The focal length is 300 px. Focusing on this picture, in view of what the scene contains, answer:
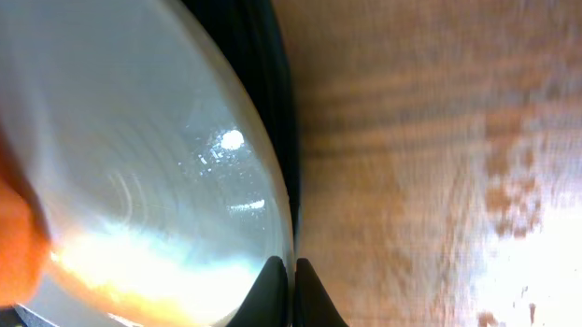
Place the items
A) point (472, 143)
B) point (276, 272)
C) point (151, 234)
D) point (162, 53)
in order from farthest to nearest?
point (151, 234)
point (162, 53)
point (472, 143)
point (276, 272)

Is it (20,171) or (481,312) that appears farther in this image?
(20,171)

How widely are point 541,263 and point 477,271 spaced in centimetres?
2.0

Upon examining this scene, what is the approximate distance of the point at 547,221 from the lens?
0.104 metres

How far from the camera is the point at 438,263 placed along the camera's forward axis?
0.387 feet

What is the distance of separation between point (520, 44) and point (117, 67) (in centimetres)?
15.7

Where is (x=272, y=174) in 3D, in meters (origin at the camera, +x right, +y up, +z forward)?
(-0.008, -0.004, 0.123)

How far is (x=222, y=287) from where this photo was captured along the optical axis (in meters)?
0.140

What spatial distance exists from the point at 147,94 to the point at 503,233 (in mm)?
153

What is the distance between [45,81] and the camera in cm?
14.9

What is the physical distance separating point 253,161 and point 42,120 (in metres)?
0.121

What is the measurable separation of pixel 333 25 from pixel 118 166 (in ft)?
0.387

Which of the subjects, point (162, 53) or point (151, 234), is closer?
point (162, 53)

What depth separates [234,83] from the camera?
12.3cm

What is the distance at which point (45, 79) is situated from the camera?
0.149m

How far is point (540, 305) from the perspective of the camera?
110 millimetres

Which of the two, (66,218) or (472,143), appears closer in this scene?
(472,143)

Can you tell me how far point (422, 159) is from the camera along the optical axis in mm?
112

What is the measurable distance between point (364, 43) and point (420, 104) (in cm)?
3.0

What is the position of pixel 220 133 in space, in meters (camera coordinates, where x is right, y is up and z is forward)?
(-0.030, 0.013, 0.127)

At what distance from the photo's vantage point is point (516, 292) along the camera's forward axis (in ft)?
0.366

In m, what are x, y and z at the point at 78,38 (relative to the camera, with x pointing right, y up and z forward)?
(-0.099, 0.058, 0.138)

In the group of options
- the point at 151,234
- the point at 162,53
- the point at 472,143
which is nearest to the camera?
the point at 472,143
